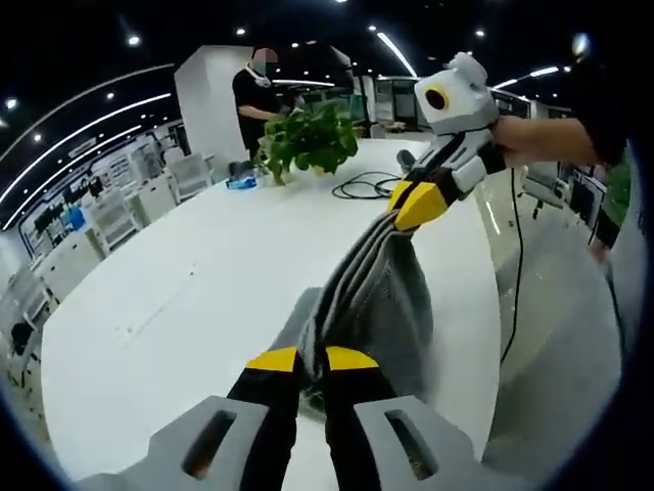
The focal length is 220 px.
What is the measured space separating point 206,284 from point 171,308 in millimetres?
94

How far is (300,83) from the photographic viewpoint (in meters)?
4.442

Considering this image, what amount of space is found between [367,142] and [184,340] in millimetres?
1629

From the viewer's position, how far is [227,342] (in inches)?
11.20

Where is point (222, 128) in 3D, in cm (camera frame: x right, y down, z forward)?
(-139.7, -172.5, 252.7)

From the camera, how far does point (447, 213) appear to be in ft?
1.675

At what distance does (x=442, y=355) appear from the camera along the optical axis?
0.740ft

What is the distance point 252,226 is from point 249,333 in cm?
34.2

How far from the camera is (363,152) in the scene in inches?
45.65

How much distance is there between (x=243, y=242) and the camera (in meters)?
0.509

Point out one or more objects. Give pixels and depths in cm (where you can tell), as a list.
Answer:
- grey towel (380, 304): 15.0 cm
- black cable coil (362, 186)
- potted plant (307, 138): 61.5 cm
- person (255, 87): 121.2 cm
- white table (174, 285): 40.4 cm

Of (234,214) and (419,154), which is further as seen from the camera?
(419,154)

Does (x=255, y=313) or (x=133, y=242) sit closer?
(x=255, y=313)

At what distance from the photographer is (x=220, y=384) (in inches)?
8.95

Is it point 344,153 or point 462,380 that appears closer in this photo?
point 462,380

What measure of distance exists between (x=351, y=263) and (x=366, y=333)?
0.168 feet

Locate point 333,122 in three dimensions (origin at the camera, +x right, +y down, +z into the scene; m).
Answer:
(0.044, -0.407, 0.612)

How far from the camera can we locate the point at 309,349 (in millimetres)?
108
